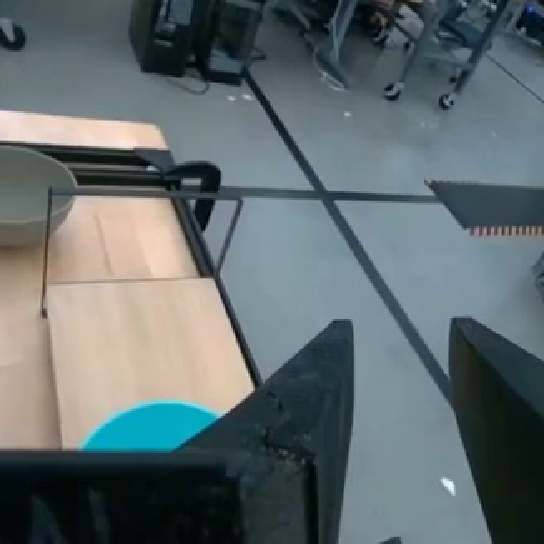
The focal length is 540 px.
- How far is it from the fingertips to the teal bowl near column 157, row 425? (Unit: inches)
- Estimated at 16.5in.
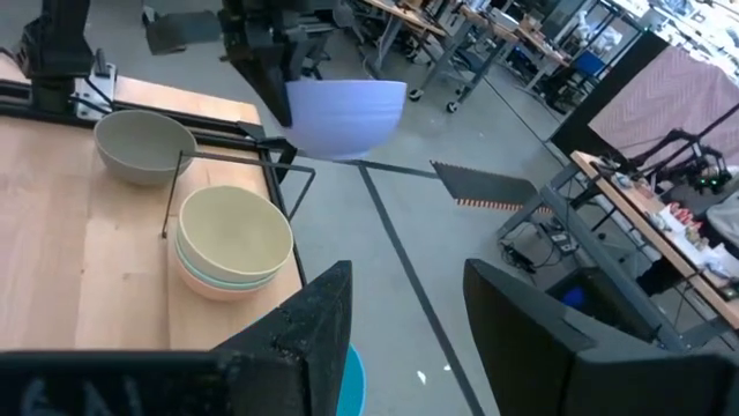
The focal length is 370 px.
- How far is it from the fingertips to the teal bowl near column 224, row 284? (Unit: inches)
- Estimated at 16.1in.
